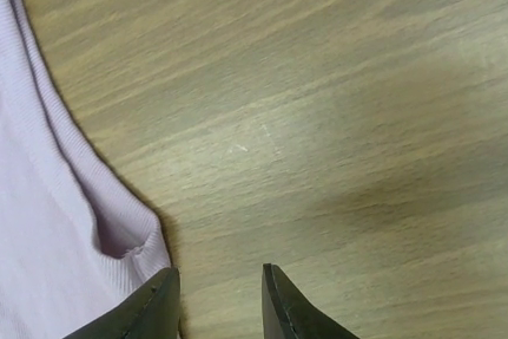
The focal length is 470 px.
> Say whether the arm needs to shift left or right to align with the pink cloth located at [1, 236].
My answer: left.
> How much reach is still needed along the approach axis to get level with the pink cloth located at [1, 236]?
Approx. 9 cm.
